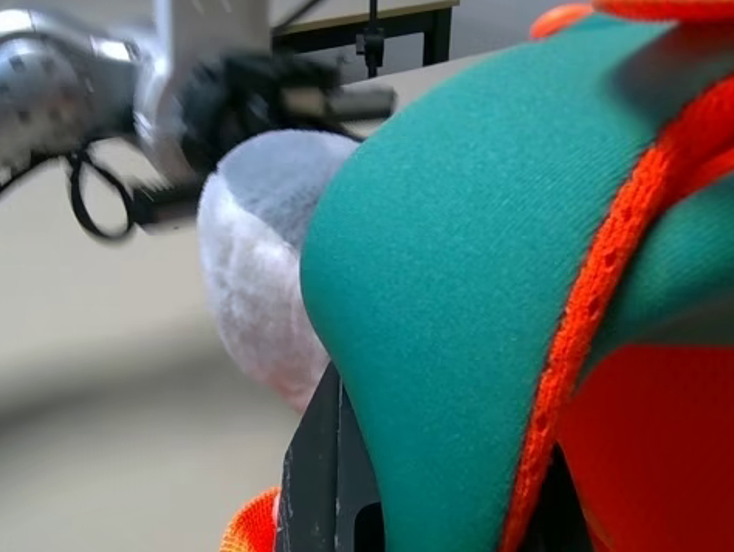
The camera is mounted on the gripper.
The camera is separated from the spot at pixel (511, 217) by 3 in.
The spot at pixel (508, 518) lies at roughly 3 in from the camera.
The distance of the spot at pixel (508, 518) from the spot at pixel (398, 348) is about 1 in.
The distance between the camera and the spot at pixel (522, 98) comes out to 3 in.
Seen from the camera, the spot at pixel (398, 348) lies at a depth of 3 in.
